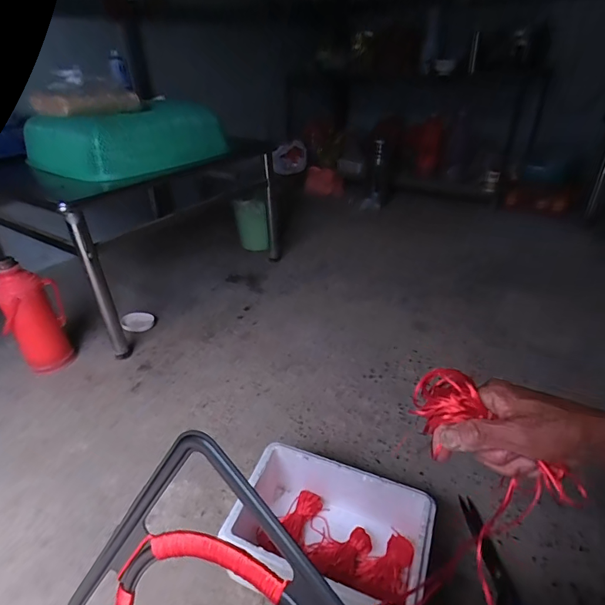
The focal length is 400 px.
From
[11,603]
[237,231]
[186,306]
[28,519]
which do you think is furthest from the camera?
[237,231]

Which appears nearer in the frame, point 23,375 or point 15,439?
point 15,439

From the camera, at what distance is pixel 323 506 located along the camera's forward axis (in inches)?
33.54

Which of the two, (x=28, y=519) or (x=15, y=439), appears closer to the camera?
(x=28, y=519)

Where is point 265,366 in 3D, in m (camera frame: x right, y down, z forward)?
(-0.120, 0.211, 1.312)

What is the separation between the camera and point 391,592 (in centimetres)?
70.1

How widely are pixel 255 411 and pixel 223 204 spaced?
3.804 feet

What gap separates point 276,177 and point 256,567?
2506 millimetres

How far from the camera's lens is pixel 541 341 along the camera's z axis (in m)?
1.495

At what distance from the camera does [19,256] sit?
1979mm

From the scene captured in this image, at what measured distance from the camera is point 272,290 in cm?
173.7

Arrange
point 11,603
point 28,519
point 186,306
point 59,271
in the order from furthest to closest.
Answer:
point 186,306 > point 59,271 > point 28,519 > point 11,603

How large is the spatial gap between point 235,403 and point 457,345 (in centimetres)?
76.0

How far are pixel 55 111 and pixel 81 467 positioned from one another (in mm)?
1099

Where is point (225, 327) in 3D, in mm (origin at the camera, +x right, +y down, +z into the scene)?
(-286, 93, 1492)

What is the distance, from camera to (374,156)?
258.5 centimetres

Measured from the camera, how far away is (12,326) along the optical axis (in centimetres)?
118.9

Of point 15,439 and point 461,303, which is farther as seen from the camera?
point 461,303

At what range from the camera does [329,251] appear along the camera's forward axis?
195.1cm

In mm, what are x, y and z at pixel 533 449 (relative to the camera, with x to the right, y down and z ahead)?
(179, 113, 310)

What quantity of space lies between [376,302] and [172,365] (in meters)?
0.803

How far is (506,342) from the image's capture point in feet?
4.953

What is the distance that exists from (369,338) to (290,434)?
0.479m
